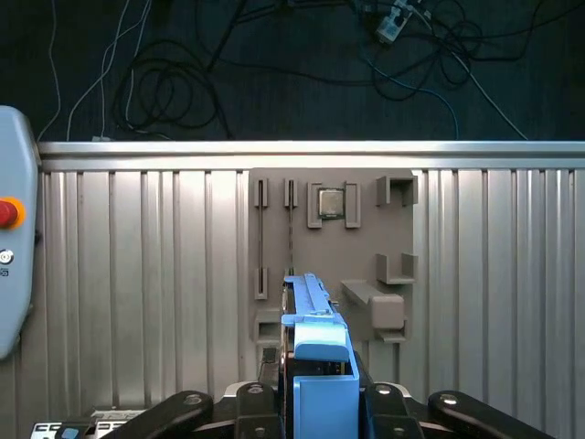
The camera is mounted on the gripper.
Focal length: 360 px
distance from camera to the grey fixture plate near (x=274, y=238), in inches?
17.8 inches
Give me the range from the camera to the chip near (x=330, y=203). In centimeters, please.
44.8 centimeters
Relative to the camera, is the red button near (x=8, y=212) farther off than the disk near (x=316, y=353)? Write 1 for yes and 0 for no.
1
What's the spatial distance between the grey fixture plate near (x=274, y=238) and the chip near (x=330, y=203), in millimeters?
81 millimeters
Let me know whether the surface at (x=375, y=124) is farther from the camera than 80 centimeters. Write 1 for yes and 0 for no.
1
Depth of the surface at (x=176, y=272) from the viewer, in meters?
0.457 meters
